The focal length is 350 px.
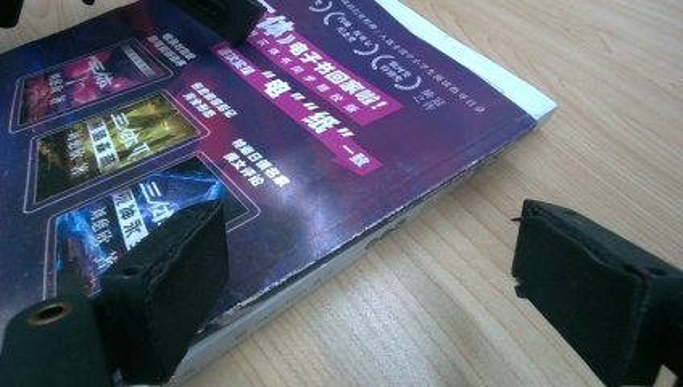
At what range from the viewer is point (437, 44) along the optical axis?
19.2 centimetres

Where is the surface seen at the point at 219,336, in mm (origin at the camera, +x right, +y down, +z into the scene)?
(-39, 46, 113)

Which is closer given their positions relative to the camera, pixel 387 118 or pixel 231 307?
pixel 231 307

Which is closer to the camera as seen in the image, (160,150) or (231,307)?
(231,307)

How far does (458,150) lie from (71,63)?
0.201m

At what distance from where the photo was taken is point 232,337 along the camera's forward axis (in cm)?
11.9

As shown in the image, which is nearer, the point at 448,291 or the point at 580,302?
the point at 580,302

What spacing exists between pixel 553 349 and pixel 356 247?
7.9cm

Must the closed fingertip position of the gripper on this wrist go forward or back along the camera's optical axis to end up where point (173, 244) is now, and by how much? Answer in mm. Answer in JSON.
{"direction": "back", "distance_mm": 41}

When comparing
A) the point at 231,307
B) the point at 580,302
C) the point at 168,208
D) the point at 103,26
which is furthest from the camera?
the point at 103,26

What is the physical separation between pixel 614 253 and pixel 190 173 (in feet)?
0.448

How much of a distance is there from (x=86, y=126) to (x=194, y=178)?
0.209ft

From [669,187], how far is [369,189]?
0.145 metres

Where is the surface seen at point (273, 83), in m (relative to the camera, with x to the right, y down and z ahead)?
(-0.033, -0.054, 0.171)

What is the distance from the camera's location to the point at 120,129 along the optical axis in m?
0.155

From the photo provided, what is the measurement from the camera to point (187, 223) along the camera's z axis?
81mm

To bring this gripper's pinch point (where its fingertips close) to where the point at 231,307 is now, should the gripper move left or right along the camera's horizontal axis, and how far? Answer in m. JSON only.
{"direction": "left", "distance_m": 0.040}

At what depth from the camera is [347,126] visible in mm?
155

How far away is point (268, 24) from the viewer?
0.200 meters

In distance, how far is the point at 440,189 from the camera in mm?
143

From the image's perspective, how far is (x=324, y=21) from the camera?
201 mm

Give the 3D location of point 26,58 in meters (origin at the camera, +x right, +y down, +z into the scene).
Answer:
(-0.167, -0.072, 0.186)

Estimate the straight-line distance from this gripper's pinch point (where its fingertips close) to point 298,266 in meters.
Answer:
0.030

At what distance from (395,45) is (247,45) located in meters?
0.080

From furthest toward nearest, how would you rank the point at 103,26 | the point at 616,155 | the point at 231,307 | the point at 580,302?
1. the point at 103,26
2. the point at 616,155
3. the point at 231,307
4. the point at 580,302

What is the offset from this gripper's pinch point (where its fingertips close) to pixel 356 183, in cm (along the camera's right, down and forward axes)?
(-0.2, -1.0, 2.5)

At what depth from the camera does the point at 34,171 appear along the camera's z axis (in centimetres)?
14.2
